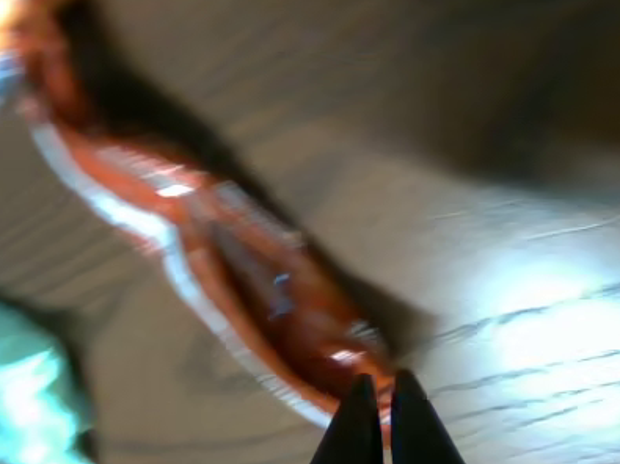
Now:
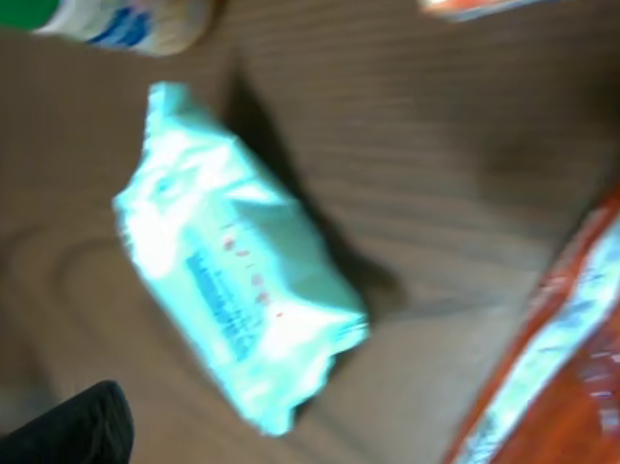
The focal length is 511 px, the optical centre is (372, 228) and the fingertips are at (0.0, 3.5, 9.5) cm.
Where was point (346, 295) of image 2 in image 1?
[44, 341]
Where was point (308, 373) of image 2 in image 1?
[53, 414]
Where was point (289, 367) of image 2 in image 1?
[38, 418]
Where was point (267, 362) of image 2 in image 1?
[21, 425]
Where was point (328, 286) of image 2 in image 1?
[28, 342]
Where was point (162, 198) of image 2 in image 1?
out of view
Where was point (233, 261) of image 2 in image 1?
out of view
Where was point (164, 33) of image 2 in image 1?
out of view
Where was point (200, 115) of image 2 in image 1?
out of view
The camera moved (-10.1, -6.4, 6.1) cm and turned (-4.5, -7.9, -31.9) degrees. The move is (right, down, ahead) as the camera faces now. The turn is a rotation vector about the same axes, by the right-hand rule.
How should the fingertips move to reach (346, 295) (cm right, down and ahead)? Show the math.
In image 1: (44, 341)
Lens distortion: small
Without the rotation = (44, 341) rotated by (4.5, 7.9, 31.9) degrees = (135, 138)
Disparity in x = 135 - 346 = -211 px
Pixels from centre = 135 - 372 = -237 px
Depth = (focal length * move right - pixels from centre * move ahead) / disparity = (511 * (-10.1) - (-237) * 6.1) / (-211) = (-5161.1 - (-1445.7)) / (-211) = -3715.4 / (-211) = 17.6 cm
Right of the camera = (x - centre x) * depth / focal length = (346 - 372) * 17.6 / 511 = -0.9 cm
Down from the camera = (y - centre y) * depth / focal length = (295 - 228) * 17.6 / 511 = 2.3 cm
From the fingertips = (right, down, depth) - fingertips = (-0.9, 2.3, 17.6) - (0.0, 3.5, 9.5) = (-0.9, -1.2, 8.1) cm
Between the fingers? no
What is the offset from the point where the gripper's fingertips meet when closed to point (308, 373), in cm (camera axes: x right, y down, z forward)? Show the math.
In image 1: (53, 414)
Lens distortion: small
Without the rotation = (53, 414) rotated by (4.5, 7.9, 31.9) degrees = (110, 200)
Disparity in x = 110 - 308 = -198 px
Pixels from centre = 110 - 372 = -262 px
Depth = (focal length * move right - pixels from centre * move ahead) / disparity = (511 * (-10.1) - (-262) * 6.1) / (-198) = (-5161.1 - (-1598.2)) / (-198) = -3562.9 / (-198) = 18.0 cm
Right of the camera = (x - centre x) * depth / focal length = (308 - 372) * 18.0 / 511 = -2.3 cm
Down from the camera = (y - centre y) * depth / focal length = (373 - 228) * 18.0 / 511 = 5.1 cm
From the fingertips = (right, down, depth) - fingertips = (-2.3, 5.1, 18.0) - (0.0, 3.5, 9.5) = (-2.3, 1.6, 8.5) cm
Between the fingers? no
